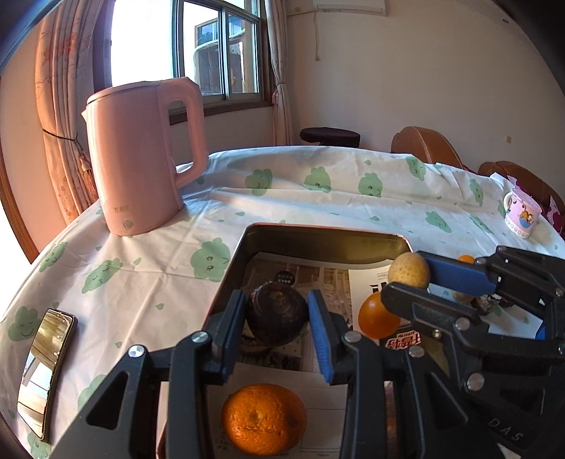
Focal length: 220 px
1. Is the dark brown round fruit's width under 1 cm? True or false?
False
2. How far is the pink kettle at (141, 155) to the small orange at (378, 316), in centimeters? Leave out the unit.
31.2
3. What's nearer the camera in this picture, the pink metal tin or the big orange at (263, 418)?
big orange
